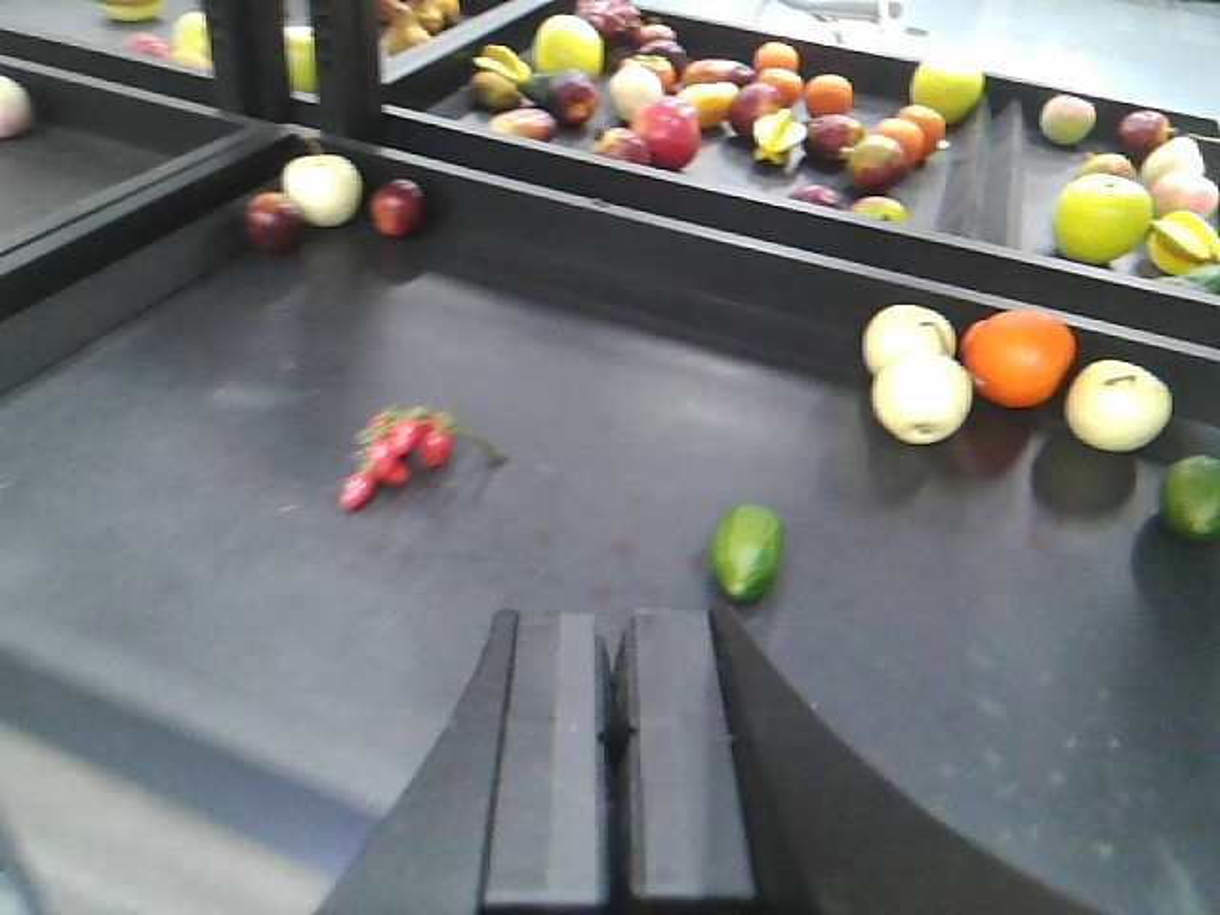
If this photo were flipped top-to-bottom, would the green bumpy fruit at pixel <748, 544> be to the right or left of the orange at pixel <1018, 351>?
left
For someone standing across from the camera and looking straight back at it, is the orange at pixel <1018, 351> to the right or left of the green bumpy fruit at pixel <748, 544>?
left
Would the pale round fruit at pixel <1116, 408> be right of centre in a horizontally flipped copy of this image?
no
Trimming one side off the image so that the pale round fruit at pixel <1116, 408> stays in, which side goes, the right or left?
left
